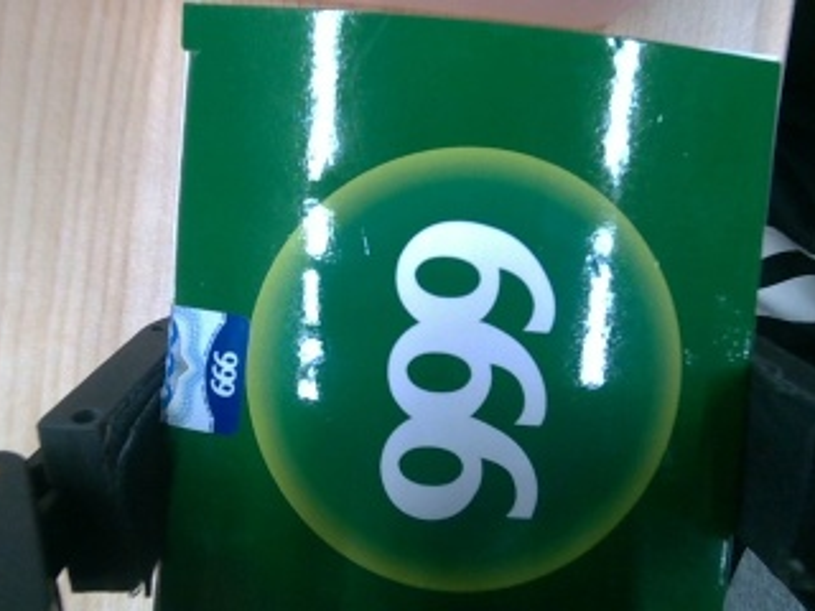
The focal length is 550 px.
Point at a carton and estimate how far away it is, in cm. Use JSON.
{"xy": [467, 192], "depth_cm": 7.1}
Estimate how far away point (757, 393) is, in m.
0.072
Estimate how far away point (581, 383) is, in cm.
7.2
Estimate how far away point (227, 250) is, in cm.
7.2
